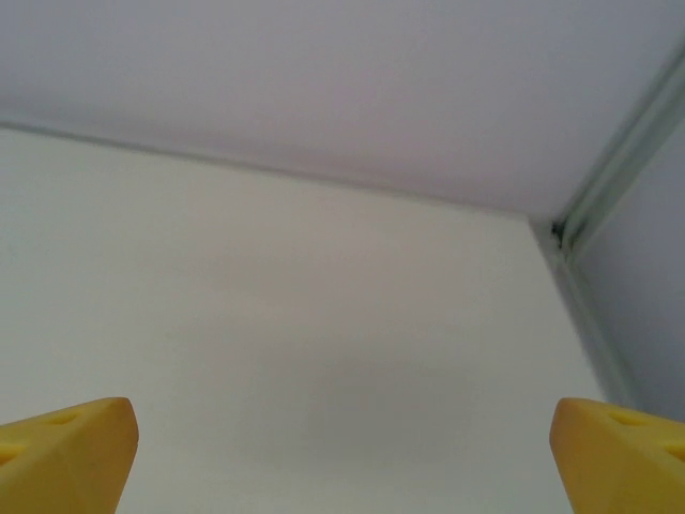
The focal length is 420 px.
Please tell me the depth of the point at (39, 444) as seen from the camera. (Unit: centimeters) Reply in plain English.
The distance between the lens and the point at (39, 444) is 6.9 cm.
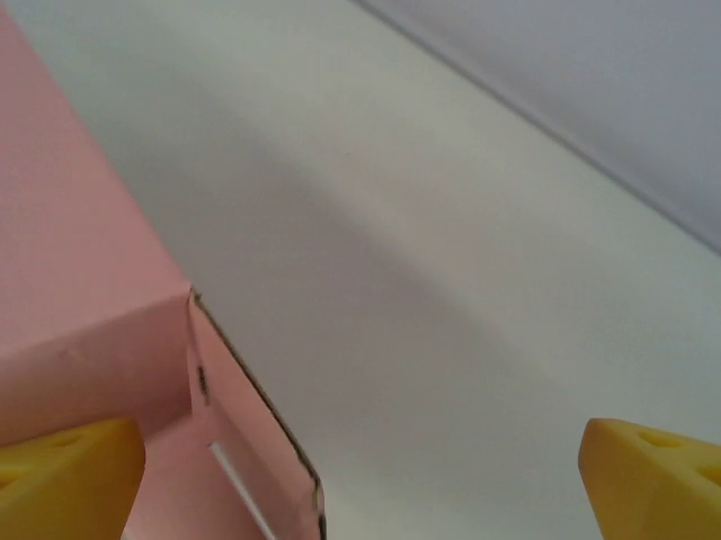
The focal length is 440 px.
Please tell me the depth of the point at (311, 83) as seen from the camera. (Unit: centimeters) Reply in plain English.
The distance between the lens and the point at (311, 83) is 38.5 cm.
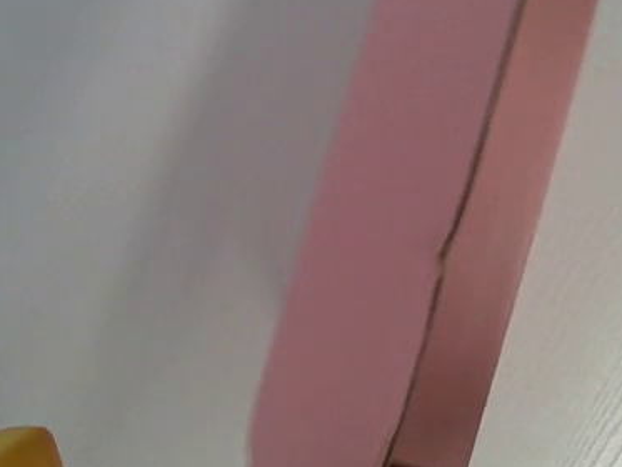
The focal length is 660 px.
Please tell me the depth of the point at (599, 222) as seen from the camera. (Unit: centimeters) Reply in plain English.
The distance between the lens and the point at (599, 222) is 22.4 cm.
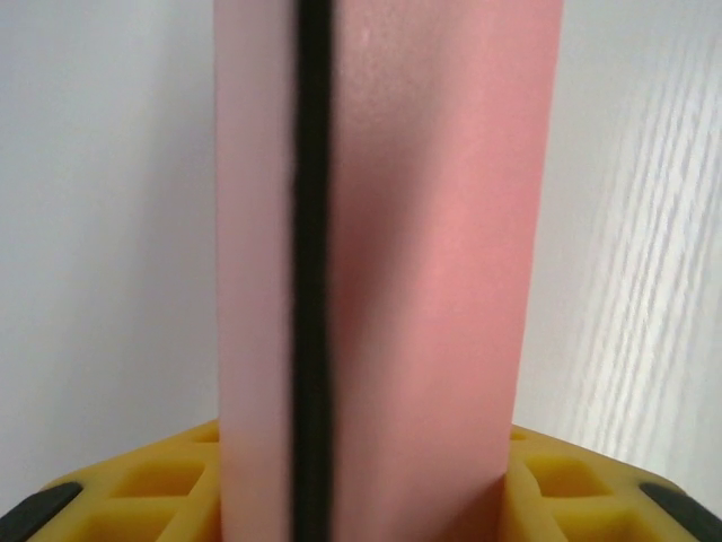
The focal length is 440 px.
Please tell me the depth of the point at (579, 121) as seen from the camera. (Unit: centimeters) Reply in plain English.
The distance between the lens and the point at (579, 121) is 18.6 cm.
